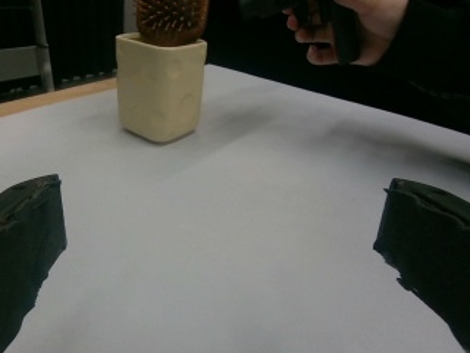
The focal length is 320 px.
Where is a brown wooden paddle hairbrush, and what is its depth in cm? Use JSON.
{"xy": [171, 18], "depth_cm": 32.9}
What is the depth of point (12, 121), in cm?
39.9
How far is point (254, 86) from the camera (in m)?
0.612
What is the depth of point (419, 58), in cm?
34.6
